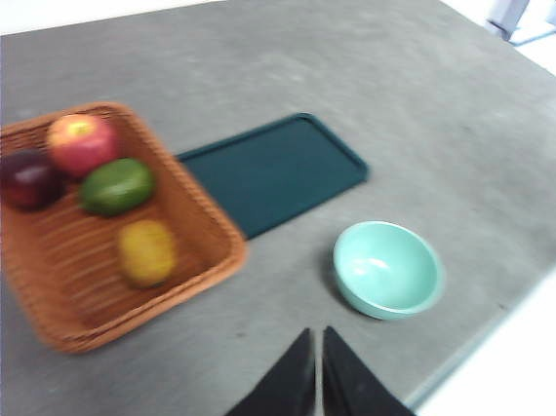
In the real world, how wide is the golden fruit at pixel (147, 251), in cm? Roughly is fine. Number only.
6
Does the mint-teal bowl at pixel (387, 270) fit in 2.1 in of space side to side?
no
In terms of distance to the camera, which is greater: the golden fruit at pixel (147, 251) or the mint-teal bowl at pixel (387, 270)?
mint-teal bowl
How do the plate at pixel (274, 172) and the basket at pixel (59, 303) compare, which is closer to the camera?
basket
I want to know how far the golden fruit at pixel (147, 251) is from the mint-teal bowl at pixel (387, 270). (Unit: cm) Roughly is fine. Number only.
27
